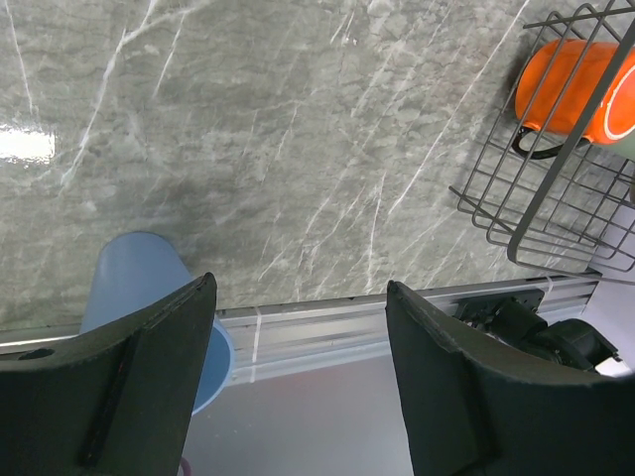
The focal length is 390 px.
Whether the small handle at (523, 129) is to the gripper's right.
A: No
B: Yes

B

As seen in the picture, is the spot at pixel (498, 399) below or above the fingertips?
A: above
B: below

B

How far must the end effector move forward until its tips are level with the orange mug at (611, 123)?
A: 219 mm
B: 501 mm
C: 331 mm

A

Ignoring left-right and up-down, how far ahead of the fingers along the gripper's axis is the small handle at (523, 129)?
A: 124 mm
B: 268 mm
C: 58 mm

B

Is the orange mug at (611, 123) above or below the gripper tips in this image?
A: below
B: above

B

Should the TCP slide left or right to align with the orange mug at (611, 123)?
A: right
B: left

A

